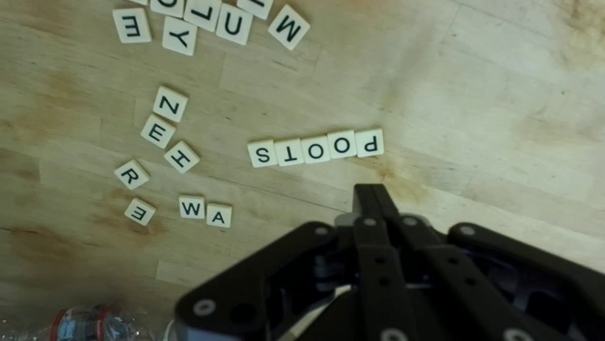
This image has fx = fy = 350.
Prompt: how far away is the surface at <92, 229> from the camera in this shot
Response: roughly 0.283 metres

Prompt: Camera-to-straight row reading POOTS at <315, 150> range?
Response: roughly 0.242 metres

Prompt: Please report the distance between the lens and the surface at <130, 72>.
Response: roughly 0.223 metres

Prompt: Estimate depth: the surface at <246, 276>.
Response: roughly 0.096 metres

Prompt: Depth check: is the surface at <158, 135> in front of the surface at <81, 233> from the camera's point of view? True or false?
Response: true

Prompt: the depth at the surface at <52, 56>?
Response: roughly 0.219 metres

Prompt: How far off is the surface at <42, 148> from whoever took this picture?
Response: roughly 0.249 metres

